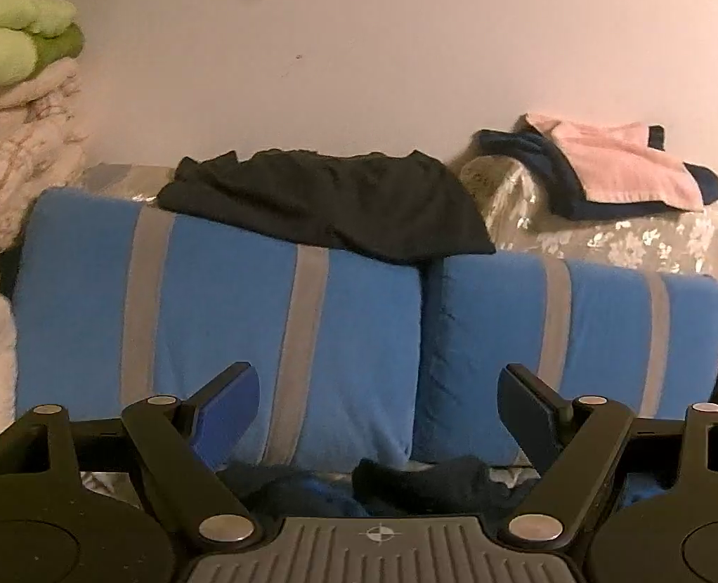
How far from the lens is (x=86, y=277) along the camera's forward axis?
59.8cm

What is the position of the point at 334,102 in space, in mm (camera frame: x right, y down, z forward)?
(-47, -353, 927)

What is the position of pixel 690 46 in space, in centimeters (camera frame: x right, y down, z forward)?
(78.0, -56.5, 93.6)

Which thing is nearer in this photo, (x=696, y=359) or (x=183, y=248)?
(x=183, y=248)

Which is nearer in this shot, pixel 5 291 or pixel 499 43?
pixel 5 291

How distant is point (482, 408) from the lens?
75.5 cm

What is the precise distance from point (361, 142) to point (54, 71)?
581mm

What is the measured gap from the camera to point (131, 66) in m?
0.849

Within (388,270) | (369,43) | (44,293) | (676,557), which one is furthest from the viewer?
(369,43)

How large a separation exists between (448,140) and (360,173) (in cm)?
26.0

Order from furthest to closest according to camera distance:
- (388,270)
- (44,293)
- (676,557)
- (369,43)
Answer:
(369,43) → (388,270) → (44,293) → (676,557)

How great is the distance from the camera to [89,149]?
892mm

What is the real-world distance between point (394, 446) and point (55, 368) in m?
0.484

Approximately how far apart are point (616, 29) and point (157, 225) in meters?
0.986

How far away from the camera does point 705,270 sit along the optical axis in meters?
0.931

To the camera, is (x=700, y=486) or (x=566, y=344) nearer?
(x=700, y=486)

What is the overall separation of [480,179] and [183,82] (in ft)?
1.900

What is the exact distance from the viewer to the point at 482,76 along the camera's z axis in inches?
36.91

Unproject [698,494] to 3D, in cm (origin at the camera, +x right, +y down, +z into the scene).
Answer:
(5.1, 3.2, 6.2)

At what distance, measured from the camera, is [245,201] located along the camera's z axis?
2.374 feet

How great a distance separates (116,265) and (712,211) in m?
1.098

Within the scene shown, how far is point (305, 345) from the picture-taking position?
688 mm

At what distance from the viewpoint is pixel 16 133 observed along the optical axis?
580mm
